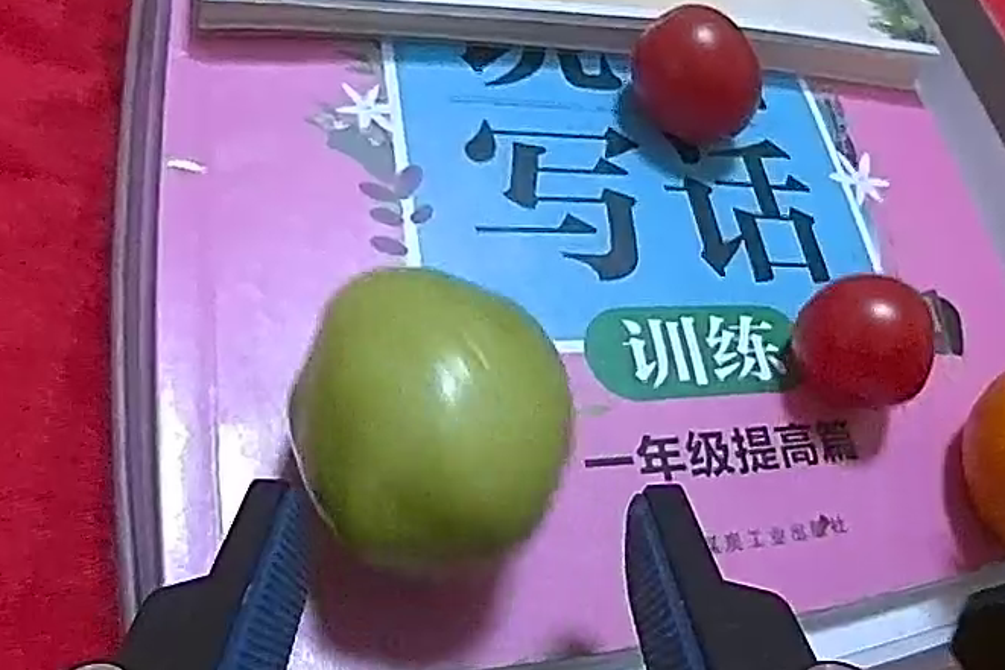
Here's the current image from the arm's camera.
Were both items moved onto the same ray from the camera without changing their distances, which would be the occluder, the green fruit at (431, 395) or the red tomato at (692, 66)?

the green fruit

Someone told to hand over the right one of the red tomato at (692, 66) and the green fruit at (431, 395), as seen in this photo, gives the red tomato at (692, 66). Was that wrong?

no

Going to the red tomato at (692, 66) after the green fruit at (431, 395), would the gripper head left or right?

right

